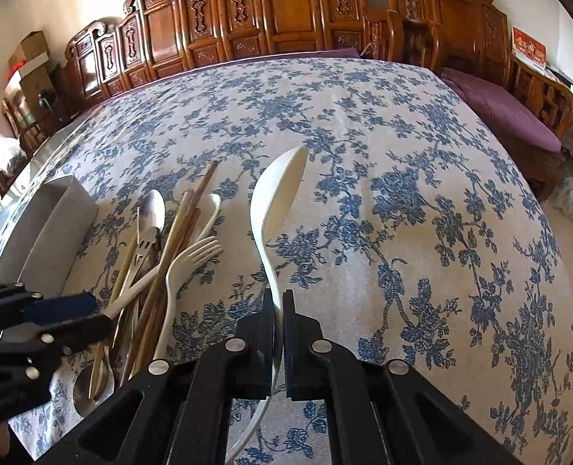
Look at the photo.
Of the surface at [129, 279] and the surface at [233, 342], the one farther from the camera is the surface at [129, 279].
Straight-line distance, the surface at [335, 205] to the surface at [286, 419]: 15.3 cm.
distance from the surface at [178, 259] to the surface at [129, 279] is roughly 4.7 cm
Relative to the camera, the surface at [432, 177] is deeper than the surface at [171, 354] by 6.7 cm.
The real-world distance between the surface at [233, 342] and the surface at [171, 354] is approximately 8.6 cm.
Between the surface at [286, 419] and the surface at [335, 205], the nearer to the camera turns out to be the surface at [286, 419].
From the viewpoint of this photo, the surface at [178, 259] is 15.9 cm away.
